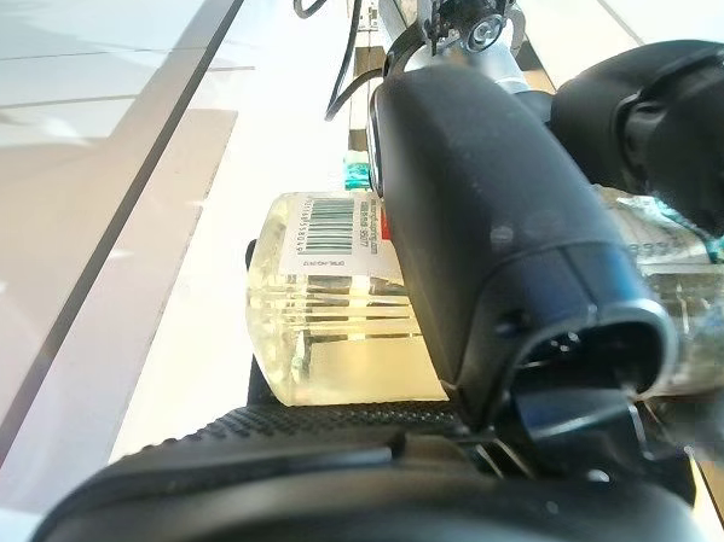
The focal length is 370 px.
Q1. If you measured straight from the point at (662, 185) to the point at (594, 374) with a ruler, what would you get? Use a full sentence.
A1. A straight line from the point at (662, 185) to the point at (594, 374) would be 2.4 inches long.

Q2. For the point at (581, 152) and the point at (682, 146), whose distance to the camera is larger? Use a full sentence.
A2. From the camera's viewpoint, the farther of the point at (581, 152) and the point at (682, 146) is the point at (581, 152).

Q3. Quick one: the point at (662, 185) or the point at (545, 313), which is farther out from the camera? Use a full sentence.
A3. Ranking the point at (545, 313) and the point at (662, 185) by depth, the farther comes out as the point at (662, 185).

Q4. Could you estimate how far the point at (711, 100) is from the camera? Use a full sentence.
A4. Seen from the camera, the point at (711, 100) lies at a depth of 2.9 inches.

